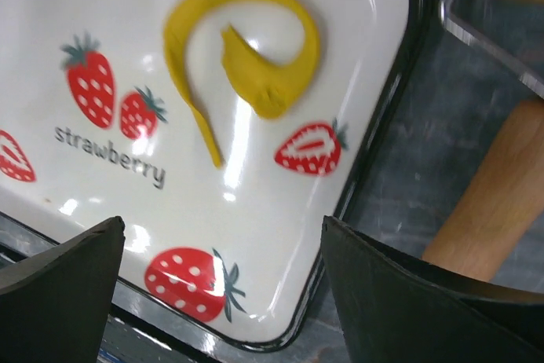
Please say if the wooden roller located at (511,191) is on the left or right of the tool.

right

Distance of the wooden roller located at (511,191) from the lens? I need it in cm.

13.3 cm

